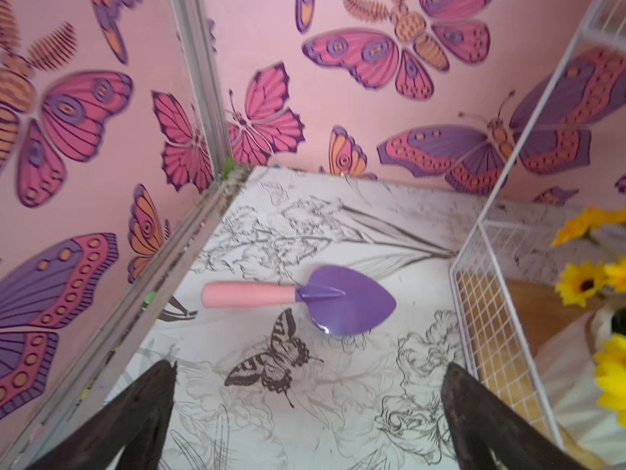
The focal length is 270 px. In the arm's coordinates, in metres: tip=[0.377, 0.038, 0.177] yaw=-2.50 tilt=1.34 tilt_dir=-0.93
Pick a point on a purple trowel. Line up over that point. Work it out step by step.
Purple trowel: pixel (336, 301)
Where the gripper would land: below the picture
Gap right in the picture ~ 0.030 m
Gap up in the picture ~ 0.126 m
Picture right, in the arm's axes = (cos(yaw), sin(yaw)) = (cos(-2.50), sin(-2.50)) = (-0.801, -0.598)
Picture up, in the arm's axes = (-sin(yaw), cos(yaw)) = (0.598, -0.801)
Move = gap right * picture right + gap up * picture up = 0.030 * (-0.801, -0.598) + 0.126 * (0.598, -0.801) = (0.051, -0.119) m
Goal = tip + move = (0.377, 0.038) + (0.051, -0.119) = (0.428, -0.081) m
Length of the move = sqrt(0.051**2 + (-0.119)**2) = 0.129 m
Lined up already (within 0.02 m)? 0.129 >= 0.02, so no
